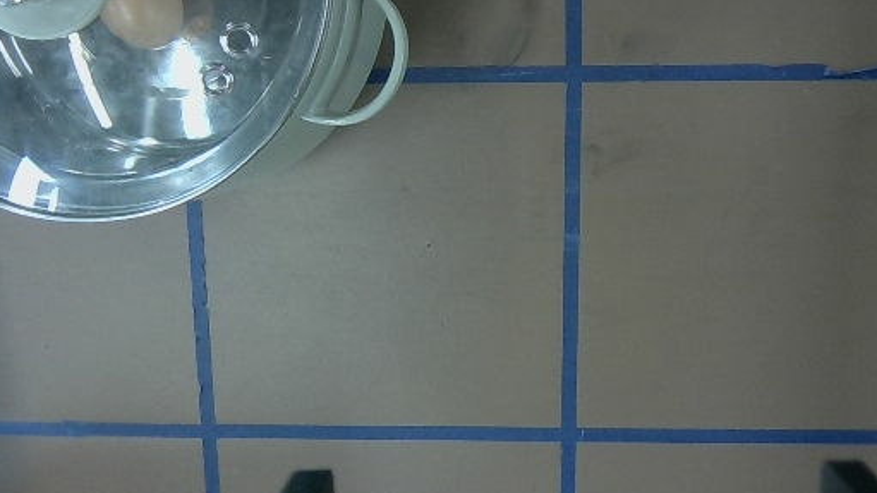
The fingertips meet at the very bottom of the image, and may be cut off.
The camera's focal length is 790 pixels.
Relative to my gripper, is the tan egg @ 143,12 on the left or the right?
left
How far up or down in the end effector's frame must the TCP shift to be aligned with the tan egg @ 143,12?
123 millimetres up
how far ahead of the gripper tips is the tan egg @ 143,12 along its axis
241 millimetres
